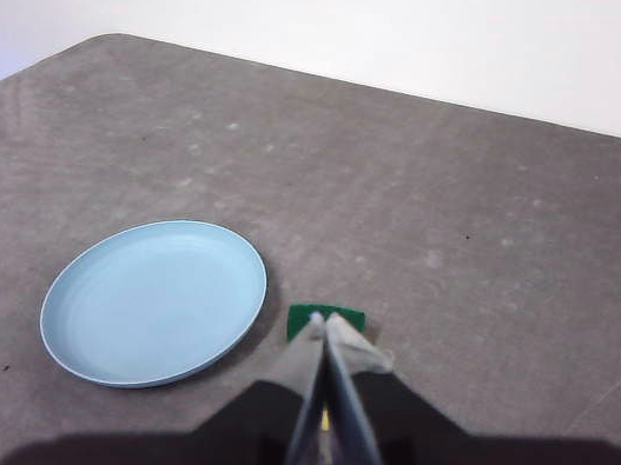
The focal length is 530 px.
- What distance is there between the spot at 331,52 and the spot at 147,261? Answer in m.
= 0.473
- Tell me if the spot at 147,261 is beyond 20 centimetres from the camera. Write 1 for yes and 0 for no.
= 1
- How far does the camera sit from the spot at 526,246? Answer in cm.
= 55.9
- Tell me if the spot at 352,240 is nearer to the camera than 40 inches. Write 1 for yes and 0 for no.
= 1
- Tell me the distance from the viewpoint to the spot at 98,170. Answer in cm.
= 68.3
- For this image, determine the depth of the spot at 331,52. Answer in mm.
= 840
